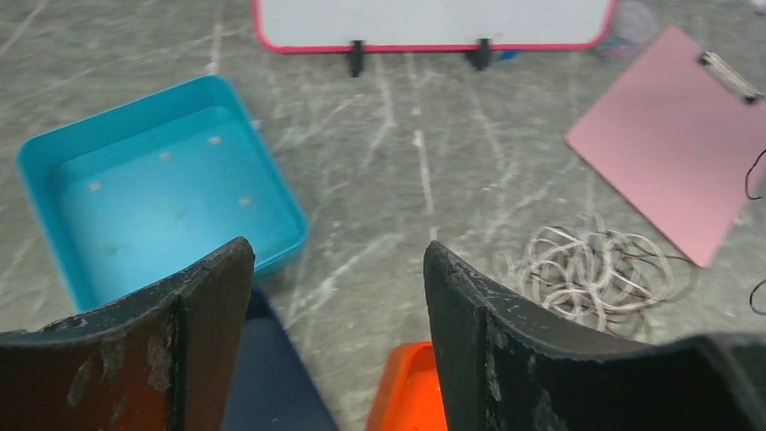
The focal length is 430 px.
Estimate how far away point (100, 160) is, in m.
0.405
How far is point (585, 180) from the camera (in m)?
0.505
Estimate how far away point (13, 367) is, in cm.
4.6
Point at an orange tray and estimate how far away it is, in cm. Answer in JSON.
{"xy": [407, 410], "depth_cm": 38.0}
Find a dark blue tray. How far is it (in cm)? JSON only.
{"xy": [276, 401], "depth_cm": 36.3}
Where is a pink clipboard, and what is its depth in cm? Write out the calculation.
Location: (672, 138)
Edge pixels: (620, 78), (746, 198)
Size in pixels = √((746 − 620)² + (198 − 78)²) = 174 px
Actual size ≈ 21.6 cm
Depth = focal length × actual size ÷ size in pixels = 430 × 21.6 ÷ 174 = 53.4 cm
